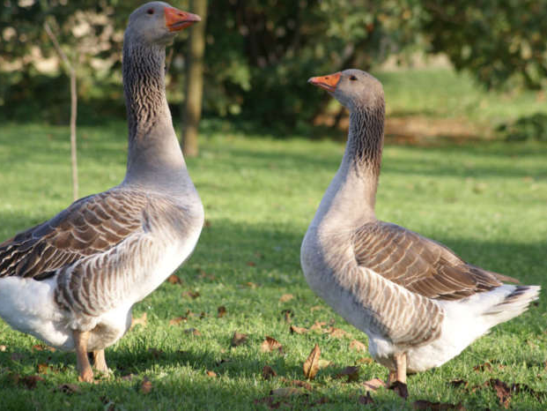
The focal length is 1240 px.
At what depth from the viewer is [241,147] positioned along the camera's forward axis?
124 ft

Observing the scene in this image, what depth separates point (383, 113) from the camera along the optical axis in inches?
372

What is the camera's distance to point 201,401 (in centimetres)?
776

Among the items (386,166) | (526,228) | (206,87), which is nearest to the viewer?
(526,228)

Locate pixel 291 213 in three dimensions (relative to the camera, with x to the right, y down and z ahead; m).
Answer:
(0.32, 0.15, 21.80)

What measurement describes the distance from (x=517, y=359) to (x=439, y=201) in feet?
52.5

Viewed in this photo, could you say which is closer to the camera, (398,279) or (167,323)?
(398,279)

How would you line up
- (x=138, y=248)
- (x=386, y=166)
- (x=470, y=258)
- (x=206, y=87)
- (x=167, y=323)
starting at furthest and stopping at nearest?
(x=206, y=87)
(x=386, y=166)
(x=470, y=258)
(x=167, y=323)
(x=138, y=248)

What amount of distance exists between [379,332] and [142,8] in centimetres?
312

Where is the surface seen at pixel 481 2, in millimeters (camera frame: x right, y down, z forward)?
(6329, -6181, 37833)

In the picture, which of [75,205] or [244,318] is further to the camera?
[244,318]

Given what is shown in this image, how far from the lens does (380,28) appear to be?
36542 millimetres

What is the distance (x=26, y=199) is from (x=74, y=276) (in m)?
13.6

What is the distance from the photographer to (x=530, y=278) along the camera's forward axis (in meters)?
15.4

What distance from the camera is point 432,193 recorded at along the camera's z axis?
27.6 metres

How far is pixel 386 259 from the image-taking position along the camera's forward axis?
8487 millimetres

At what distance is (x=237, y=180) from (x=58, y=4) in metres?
14.1

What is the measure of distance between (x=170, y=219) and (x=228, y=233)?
994 centimetres

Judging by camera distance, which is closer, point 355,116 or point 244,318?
point 355,116

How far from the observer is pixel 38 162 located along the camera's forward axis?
93.6ft

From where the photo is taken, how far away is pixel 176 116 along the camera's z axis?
153 feet

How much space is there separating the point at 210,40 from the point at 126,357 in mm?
32527

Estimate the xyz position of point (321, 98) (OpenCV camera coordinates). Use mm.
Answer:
(1710, -3847, 44708)
